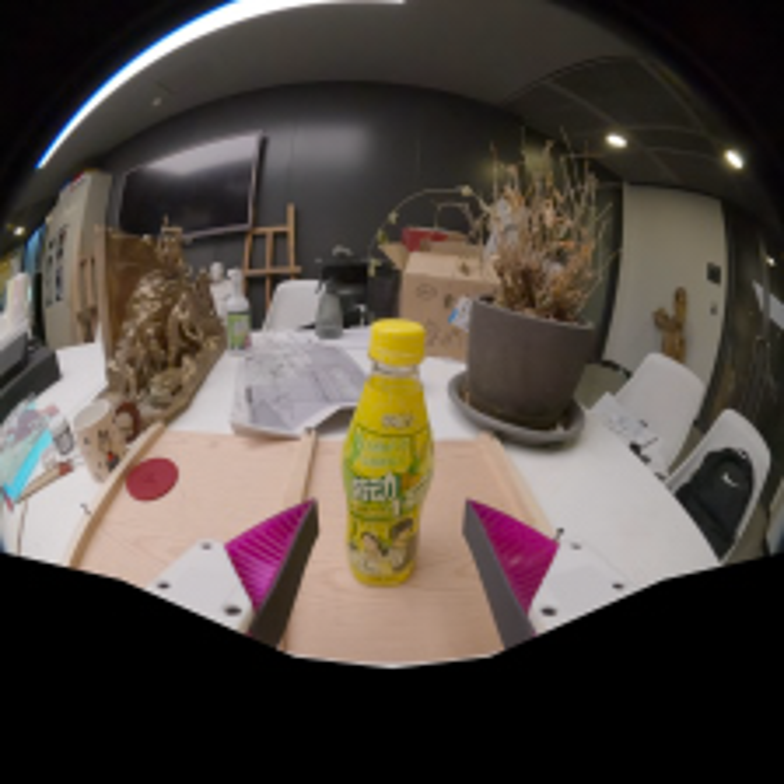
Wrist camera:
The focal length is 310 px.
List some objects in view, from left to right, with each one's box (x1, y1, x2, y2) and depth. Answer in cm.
1. light wooden board: [77, 430, 550, 665], 33.4 cm
2. red round coaster: [126, 458, 178, 500], 30.1 cm
3. clear green-label bottle: [228, 270, 252, 354], 70.0 cm
4. white chair: [262, 280, 318, 332], 168.1 cm
5. yellow beverage bottle: [343, 318, 434, 584], 17.6 cm
6. cardboard box: [399, 252, 497, 360], 73.9 cm
7. gray plant pot: [466, 301, 595, 430], 43.0 cm

